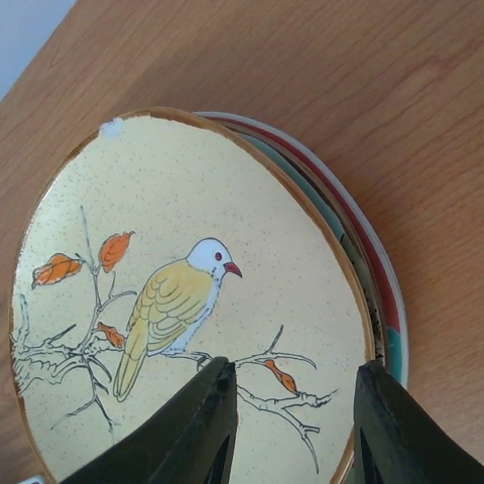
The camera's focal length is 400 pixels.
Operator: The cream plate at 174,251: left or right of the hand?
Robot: Pretty sure it's left.
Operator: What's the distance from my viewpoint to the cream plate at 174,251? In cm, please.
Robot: Looks like 18.4 centimetres.
